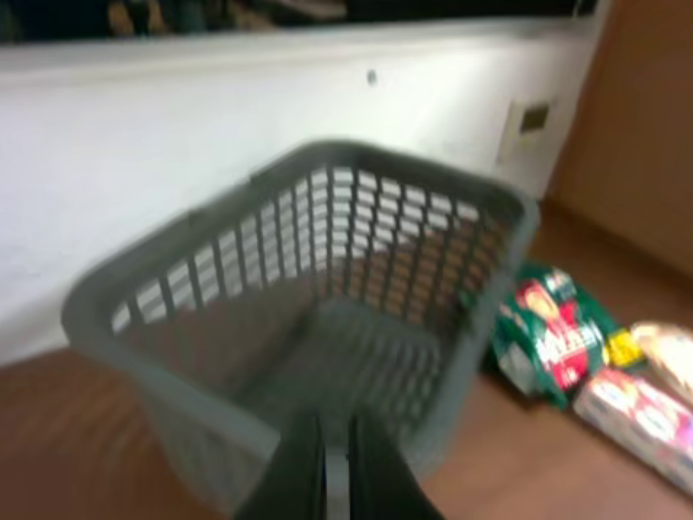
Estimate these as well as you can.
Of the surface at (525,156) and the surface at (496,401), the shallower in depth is the surface at (496,401).
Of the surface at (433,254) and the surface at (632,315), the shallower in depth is the surface at (433,254).
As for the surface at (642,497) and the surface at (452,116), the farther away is the surface at (452,116).
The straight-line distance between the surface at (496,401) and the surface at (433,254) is 0.219 metres.
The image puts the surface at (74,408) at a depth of 0.594 metres.
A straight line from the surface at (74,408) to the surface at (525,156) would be 0.933 metres long.
